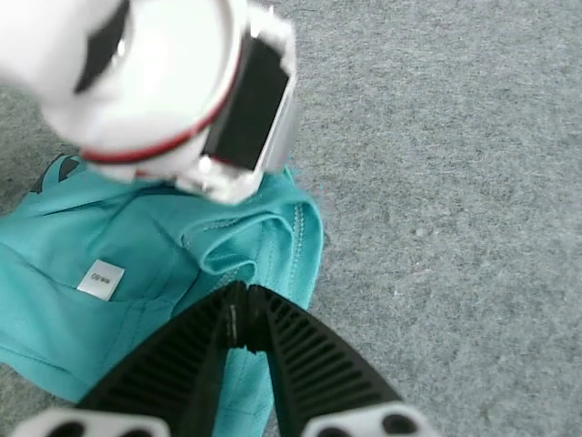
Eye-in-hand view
pixel [275, 242] range from camera	17.5 cm
pixel [204, 221] range from camera	17.0 cm
pixel [547, 221] range from camera	21.6 cm
pixel [259, 347] range from camera	11.3 cm
pixel [418, 253] range from camera	21.2 cm
pixel [292, 54] range from camera	10.4 cm
viewer distance to pixel [204, 123]	9.1 cm
